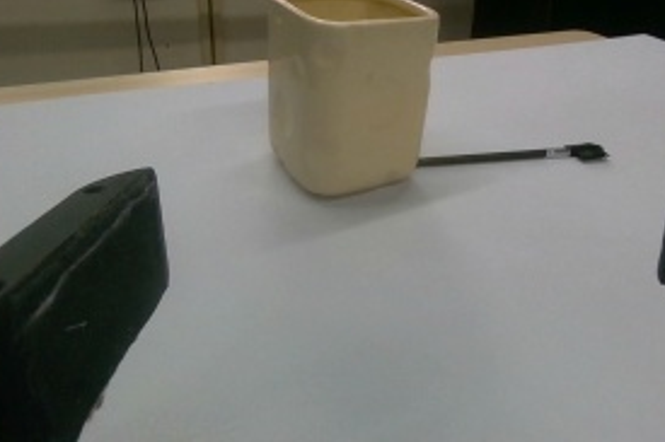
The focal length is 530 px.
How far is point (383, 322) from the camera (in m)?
0.236
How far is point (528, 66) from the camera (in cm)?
56.7
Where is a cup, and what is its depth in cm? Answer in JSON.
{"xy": [354, 85], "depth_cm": 28.0}
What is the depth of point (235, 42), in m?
1.598
